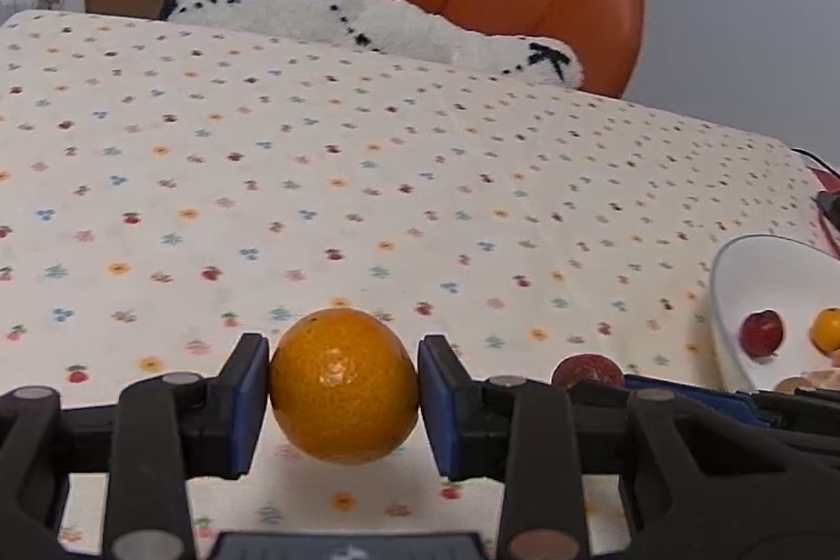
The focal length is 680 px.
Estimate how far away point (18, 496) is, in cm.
6.6
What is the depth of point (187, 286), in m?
0.259
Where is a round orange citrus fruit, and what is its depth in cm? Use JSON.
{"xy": [345, 388], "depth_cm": 13.8}
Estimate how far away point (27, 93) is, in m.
0.342
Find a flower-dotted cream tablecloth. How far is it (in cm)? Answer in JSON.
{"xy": [173, 175], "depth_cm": 31.7}
